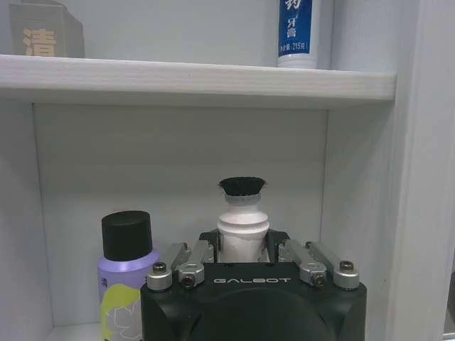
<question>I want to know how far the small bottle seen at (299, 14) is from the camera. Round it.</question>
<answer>8 inches</answer>
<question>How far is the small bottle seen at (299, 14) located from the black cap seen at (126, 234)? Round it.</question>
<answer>8 inches</answer>
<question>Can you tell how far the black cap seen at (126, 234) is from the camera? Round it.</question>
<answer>8 inches</answer>
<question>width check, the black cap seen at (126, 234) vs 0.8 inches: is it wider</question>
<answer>yep</answer>
